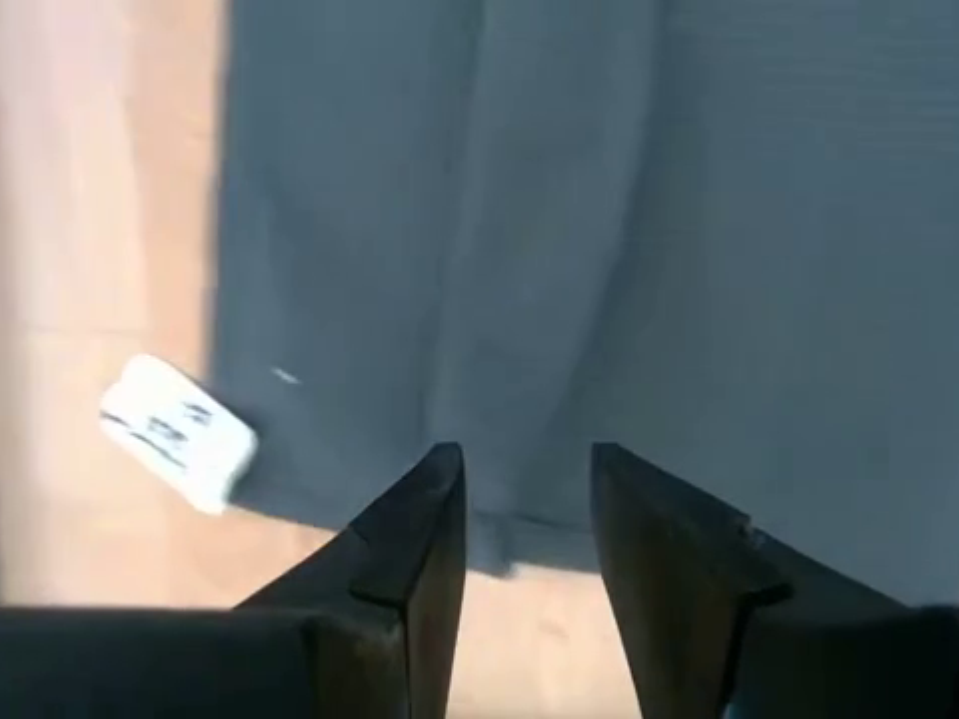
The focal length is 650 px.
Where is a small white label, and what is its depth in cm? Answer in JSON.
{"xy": [178, 424], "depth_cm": 21.6}
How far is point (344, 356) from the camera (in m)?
0.207
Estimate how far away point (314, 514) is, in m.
0.218
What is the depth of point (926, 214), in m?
0.184
